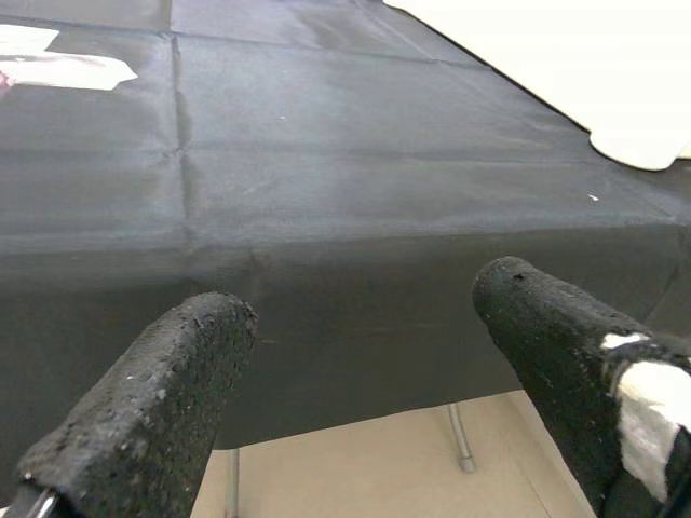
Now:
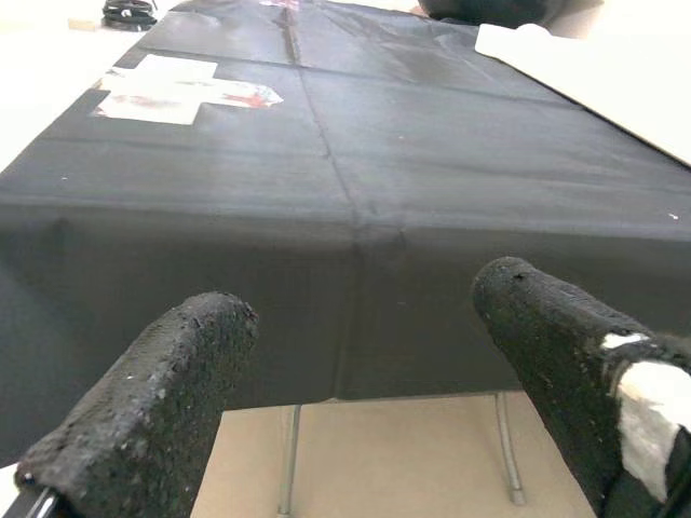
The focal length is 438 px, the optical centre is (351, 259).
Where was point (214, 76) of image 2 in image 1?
[48, 47]
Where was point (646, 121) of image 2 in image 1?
[565, 82]
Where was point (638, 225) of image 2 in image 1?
[556, 211]
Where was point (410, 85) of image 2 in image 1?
[308, 51]
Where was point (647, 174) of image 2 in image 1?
[567, 144]
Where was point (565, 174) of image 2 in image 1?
[477, 151]
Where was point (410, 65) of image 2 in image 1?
[313, 27]
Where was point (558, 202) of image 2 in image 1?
[466, 189]
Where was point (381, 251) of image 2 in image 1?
[232, 283]
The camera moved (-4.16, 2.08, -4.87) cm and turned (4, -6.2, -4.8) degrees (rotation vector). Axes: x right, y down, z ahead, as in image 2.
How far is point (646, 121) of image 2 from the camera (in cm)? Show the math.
Same point in image 1: (565, 82)
Lens distortion: small
Corrected for the turn = (565, 82) rotated by (-4, 6.2, 4.8) degrees = (635, 128)
Disparity in x = 635 - 646 = -11 px
Pixels from centre = 635 - 351 = 284 px
Depth = (focal length * move right - pixels from centre * move ahead) / disparity = (438 * (-4.16) - 284 * (-4.87)) / (-11) = (-1822.08 - (-1383.08)) / (-11) = -439 / (-11) = 39.9 cm
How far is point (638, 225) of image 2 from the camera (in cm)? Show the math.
Same point in image 1: (556, 211)
Lens distortion: small
Corrected for the turn = (556, 211) rotated by (-4, 6.2, 4.8) degrees = (618, 260)
Disparity in y = 260 - 225 = 35 px
Pixels from centre = 260 - 259 = 1 px
Depth = (focal length * move down - pixels from centre * move ahead) / disparity = (438 * 2.08 - 1 * (-4.87)) / 35 = (911.04 - (-4.87)) / 35 = 915.91 / 35 = 26.2 cm
